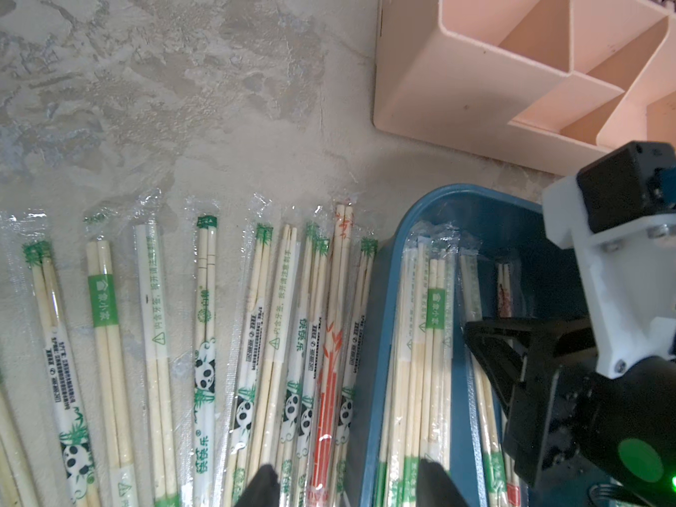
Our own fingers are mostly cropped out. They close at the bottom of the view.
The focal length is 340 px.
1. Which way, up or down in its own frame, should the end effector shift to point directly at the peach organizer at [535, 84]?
Up.
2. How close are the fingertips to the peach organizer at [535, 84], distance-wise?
Approximately 0.208 m.
